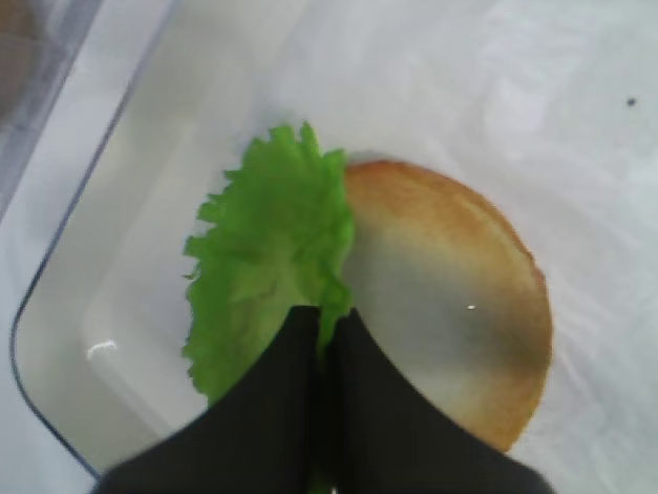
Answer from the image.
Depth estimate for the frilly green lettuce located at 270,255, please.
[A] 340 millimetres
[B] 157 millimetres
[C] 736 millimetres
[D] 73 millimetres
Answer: B
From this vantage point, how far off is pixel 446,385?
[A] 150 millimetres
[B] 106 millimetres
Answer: A
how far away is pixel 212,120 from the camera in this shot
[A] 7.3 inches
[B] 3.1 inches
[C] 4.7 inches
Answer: A
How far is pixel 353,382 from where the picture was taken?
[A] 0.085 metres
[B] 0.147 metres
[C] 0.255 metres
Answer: A
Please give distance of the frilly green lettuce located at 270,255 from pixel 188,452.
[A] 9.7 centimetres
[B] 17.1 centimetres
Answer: A
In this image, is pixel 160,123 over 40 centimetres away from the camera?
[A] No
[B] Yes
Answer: A
